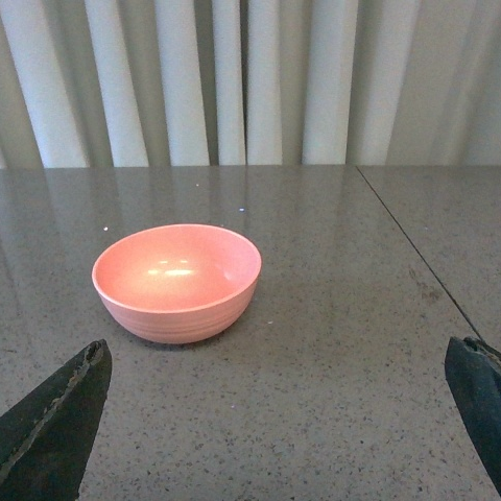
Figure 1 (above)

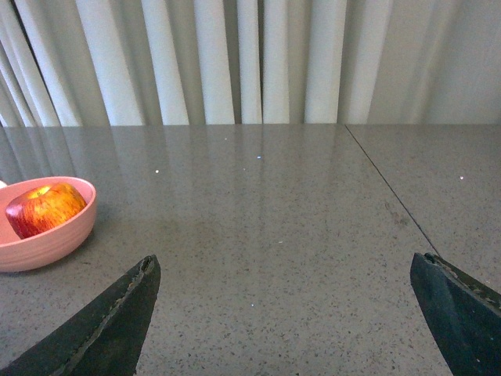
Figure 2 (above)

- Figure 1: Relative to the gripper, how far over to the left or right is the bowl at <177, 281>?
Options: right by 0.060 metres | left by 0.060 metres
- left by 0.060 metres
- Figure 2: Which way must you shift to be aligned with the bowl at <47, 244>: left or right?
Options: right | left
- left
